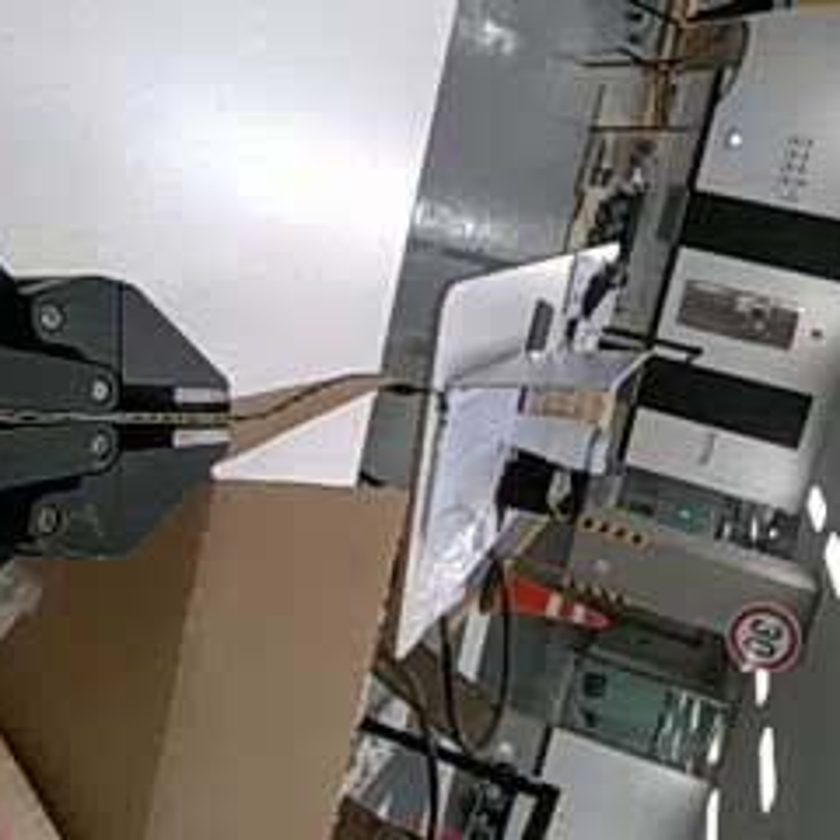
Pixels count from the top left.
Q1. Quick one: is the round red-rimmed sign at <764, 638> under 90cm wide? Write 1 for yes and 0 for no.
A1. 1

